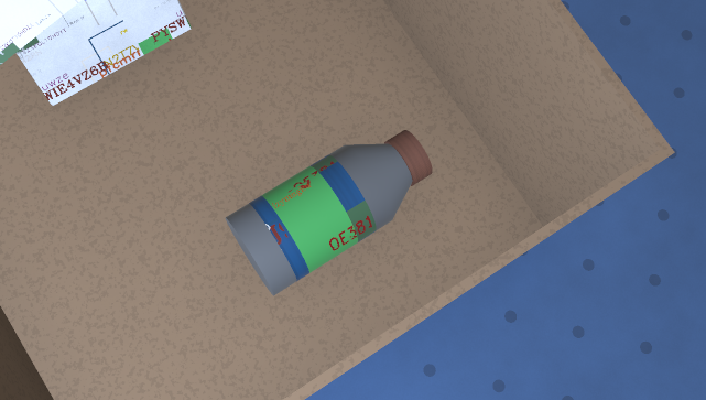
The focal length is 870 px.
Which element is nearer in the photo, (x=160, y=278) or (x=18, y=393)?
(x=18, y=393)

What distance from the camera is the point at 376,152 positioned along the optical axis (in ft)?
1.584

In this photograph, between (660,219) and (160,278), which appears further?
(660,219)

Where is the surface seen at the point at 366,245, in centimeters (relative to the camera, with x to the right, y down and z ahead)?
(0.8, 2.7, 51.4)

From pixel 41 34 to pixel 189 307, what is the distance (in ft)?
0.568

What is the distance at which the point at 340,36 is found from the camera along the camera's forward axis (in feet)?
1.786

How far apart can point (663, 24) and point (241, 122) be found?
0.281 metres

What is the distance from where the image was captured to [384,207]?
47.7 centimetres

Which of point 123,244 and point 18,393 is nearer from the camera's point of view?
point 18,393

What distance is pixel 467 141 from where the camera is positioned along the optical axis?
0.534 meters

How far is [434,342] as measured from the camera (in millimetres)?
507

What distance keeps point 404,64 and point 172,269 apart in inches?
7.47

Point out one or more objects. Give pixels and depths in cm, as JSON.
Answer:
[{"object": "bottle", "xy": [327, 208], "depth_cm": 46.6}]

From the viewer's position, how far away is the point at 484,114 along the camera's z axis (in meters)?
0.509

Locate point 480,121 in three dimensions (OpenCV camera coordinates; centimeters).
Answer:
(7.6, -4.7, 52.0)

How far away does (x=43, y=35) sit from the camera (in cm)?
47.7

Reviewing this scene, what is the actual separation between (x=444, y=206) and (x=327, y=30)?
0.437 feet

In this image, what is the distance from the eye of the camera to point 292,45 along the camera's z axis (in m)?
0.541
